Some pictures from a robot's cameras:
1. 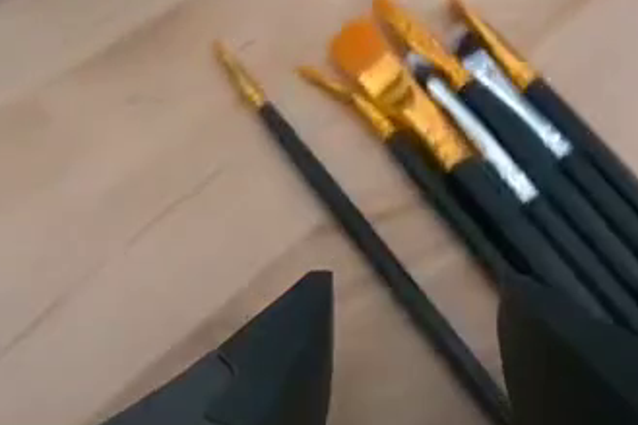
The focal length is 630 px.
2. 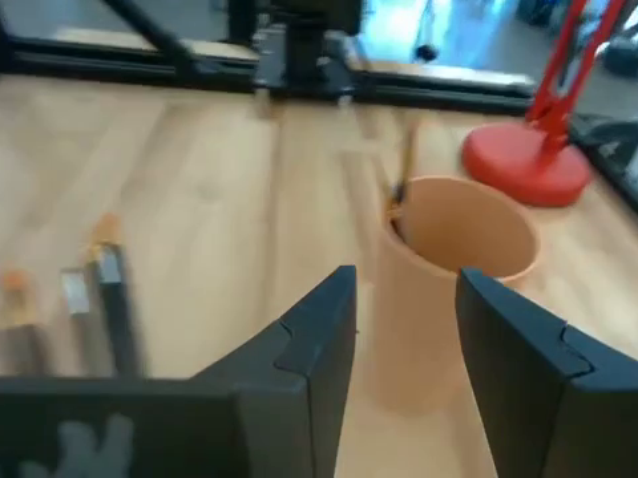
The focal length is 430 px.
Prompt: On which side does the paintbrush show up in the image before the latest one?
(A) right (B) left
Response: A

